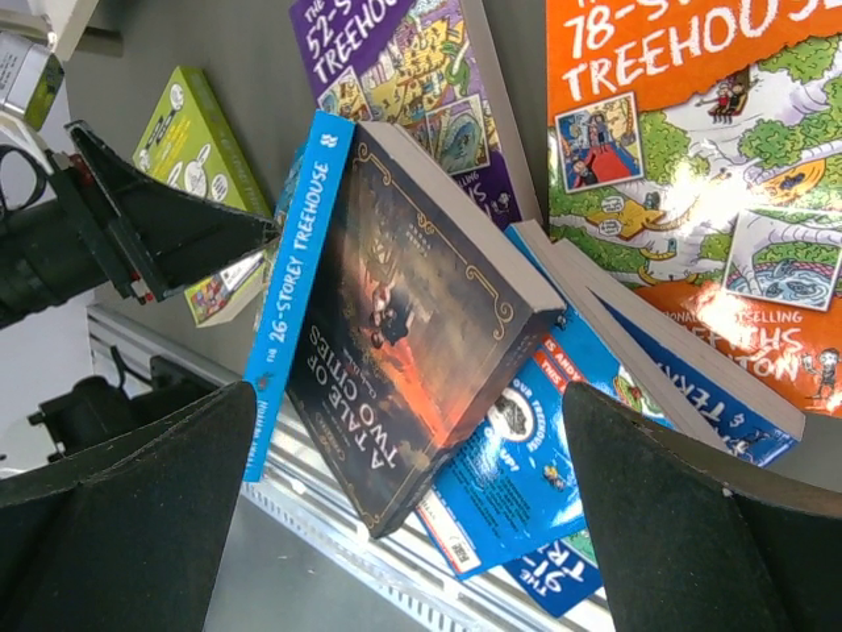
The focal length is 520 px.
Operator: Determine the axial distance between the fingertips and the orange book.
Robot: 13.1 centimeters.
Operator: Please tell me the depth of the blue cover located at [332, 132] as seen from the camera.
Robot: 26.0 centimeters.
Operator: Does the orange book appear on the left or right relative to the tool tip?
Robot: Right.
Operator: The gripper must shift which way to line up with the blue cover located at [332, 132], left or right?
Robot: Left.
